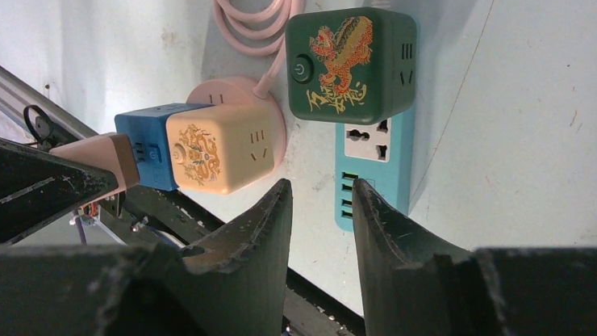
### distance from camera to the dark green cube socket at (351, 45) in millimeters? Roughly is fine. Use a full sentence.
From the viewpoint of this photo, the dark green cube socket at (351, 45) is 166 millimetres away.

### What's the minimum gripper opening that fits around the dark green cube socket at (351, 45) in millimeters? Roughly is fine. Use a full sentence.
To fit around the dark green cube socket at (351, 45), the fingers should spread 72 millimetres.

### Work out how far the dark green cube socket at (351, 45) is from the teal power strip at (384, 174). Report lengths in millimeters. Roughly is fine. Use a full sentence.
Measured in 3D, the distance from the dark green cube socket at (351, 45) to the teal power strip at (384, 174) is 106 millimetres.

